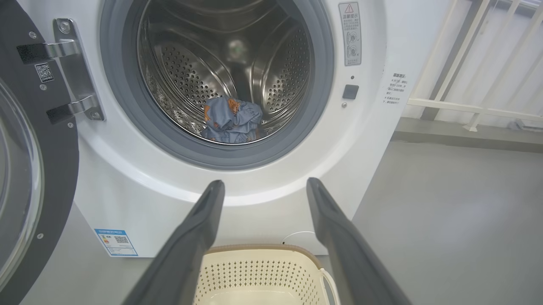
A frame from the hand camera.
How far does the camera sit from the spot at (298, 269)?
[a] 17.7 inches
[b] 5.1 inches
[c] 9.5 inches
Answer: [a]
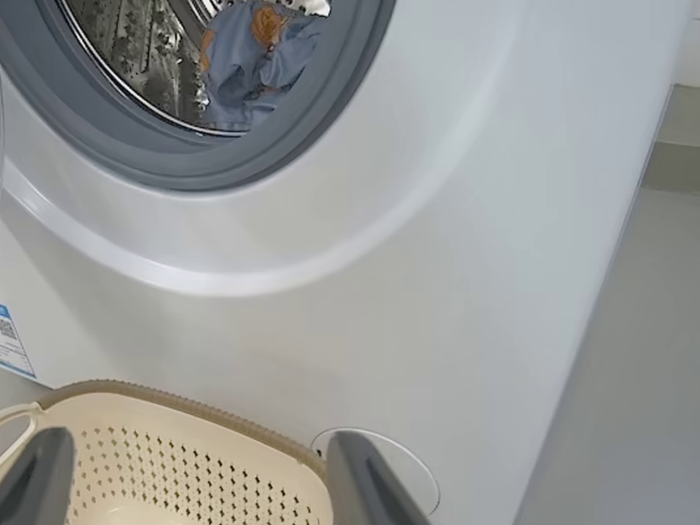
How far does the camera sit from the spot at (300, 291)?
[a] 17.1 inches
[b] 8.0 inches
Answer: [a]
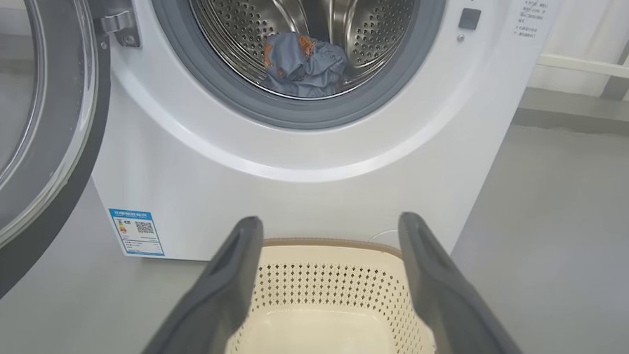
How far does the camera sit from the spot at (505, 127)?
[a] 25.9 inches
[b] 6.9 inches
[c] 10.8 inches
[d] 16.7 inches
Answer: [d]
